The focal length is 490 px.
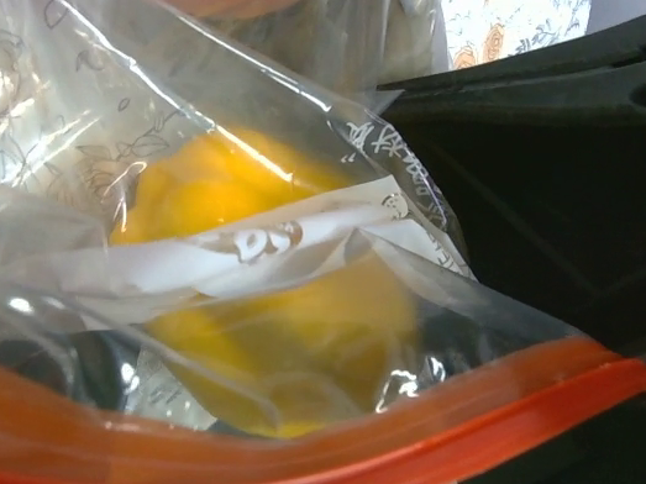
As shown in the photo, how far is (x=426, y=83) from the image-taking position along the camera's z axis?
0.392ft

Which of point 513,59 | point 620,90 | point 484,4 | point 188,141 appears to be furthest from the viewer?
point 484,4

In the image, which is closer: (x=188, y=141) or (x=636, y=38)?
(x=636, y=38)

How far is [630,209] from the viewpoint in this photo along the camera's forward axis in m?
0.099

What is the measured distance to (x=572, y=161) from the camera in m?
0.099

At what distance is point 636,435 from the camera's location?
0.058 meters

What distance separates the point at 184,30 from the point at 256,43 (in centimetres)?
2.9

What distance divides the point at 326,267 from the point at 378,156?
34mm

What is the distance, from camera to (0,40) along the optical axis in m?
0.100

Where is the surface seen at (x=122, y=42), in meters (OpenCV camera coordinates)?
(-0.052, -0.052, 0.122)

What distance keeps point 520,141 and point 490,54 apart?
22.4 centimetres

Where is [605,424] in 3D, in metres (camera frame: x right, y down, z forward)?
(0.035, 0.023, 0.063)

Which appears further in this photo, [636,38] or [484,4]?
[484,4]

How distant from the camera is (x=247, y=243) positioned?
9.1 centimetres

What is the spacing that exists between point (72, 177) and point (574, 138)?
117mm

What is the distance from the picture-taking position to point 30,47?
0.105 m

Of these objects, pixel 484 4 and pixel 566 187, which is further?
pixel 484 4

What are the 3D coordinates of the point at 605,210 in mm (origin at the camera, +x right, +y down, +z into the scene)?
(57, -6, 102)

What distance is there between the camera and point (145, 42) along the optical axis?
0.414 feet

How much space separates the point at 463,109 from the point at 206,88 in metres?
0.076

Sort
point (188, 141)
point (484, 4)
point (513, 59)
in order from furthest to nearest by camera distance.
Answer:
1. point (484, 4)
2. point (188, 141)
3. point (513, 59)

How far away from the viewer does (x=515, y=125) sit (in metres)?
0.100
